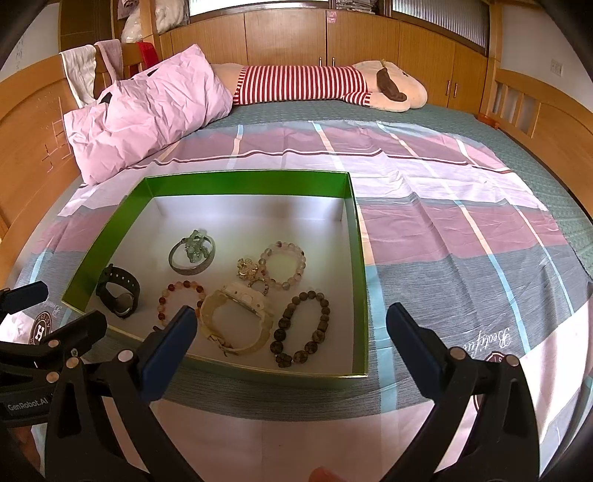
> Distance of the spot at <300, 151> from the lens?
43.7 centimeters
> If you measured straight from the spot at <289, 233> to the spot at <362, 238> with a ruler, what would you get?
9.0 centimeters
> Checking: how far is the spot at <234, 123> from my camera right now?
60.9 centimeters
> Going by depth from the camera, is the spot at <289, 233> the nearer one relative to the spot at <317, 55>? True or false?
True
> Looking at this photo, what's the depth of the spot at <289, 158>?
41.6 centimeters
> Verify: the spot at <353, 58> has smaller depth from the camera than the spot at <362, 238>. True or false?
False
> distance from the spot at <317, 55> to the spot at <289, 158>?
84.2 centimeters
